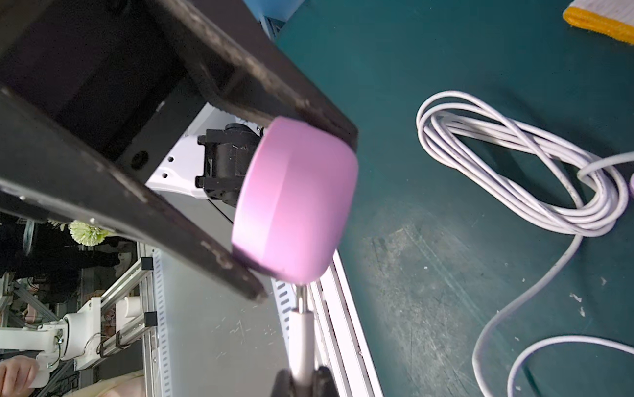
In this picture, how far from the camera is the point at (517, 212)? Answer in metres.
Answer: 0.300 m
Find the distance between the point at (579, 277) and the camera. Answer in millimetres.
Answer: 274 mm
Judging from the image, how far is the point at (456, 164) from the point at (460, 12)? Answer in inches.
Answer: 6.5 in
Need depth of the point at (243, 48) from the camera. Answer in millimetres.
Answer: 86 mm
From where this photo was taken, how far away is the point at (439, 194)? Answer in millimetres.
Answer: 355 mm
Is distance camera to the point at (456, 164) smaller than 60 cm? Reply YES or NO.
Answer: YES
